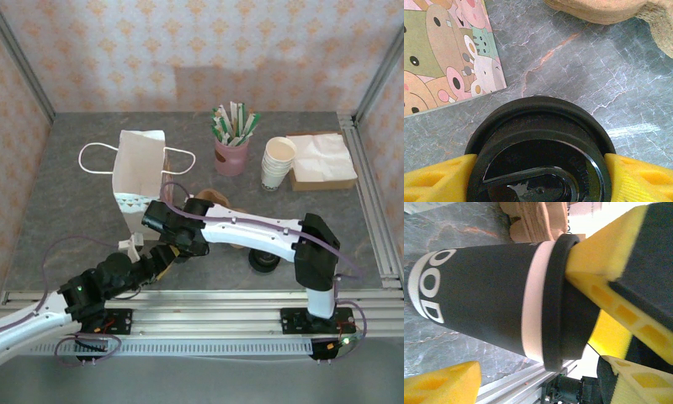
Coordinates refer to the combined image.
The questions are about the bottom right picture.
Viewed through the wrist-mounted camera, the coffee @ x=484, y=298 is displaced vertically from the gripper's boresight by 3.7 cm up.
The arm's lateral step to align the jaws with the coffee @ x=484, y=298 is 2.8 cm to the left.
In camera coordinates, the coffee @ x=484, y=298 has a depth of 8.5 cm.
